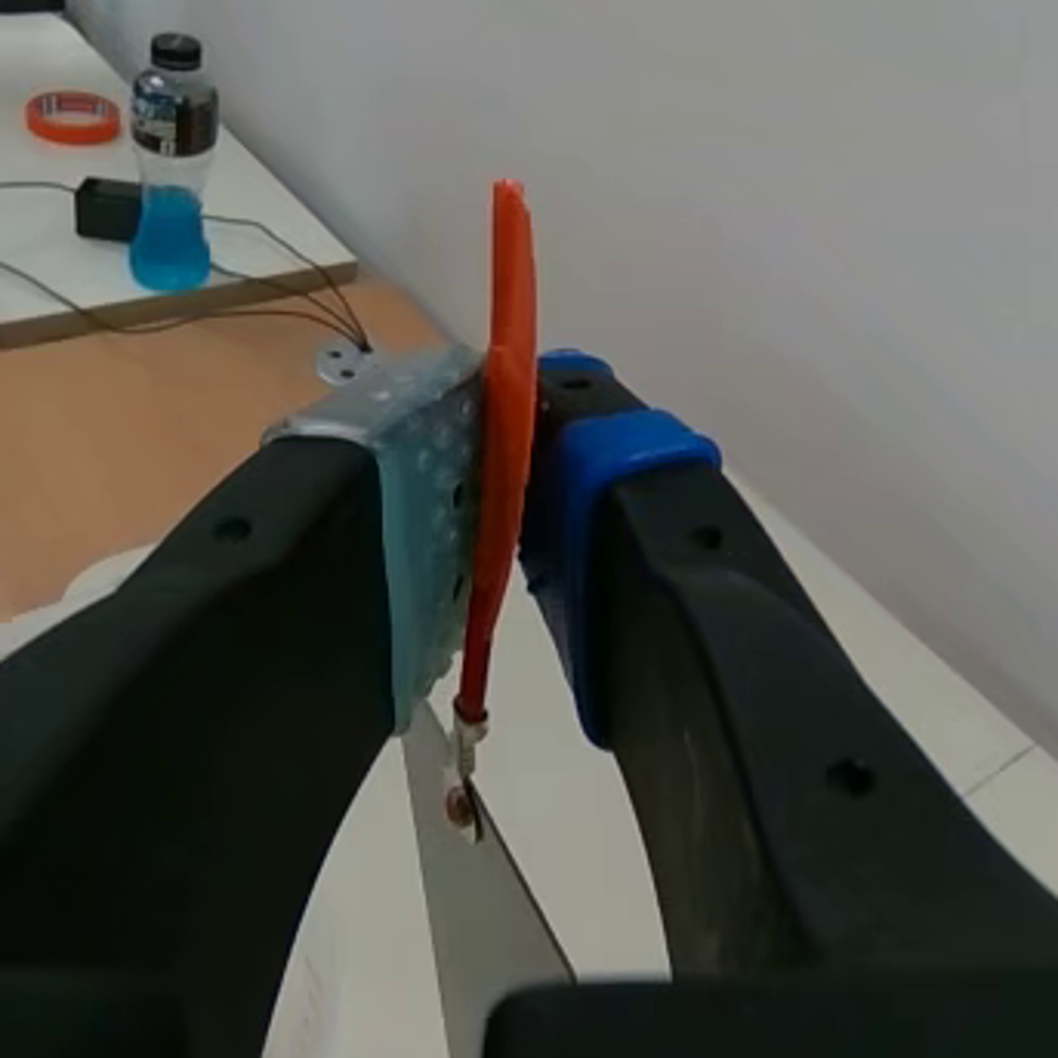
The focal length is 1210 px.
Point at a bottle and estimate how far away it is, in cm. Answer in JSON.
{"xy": [177, 106], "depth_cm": 98.2}
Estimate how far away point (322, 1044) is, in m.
0.392
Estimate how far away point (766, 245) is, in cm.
81.9
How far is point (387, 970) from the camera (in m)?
0.417
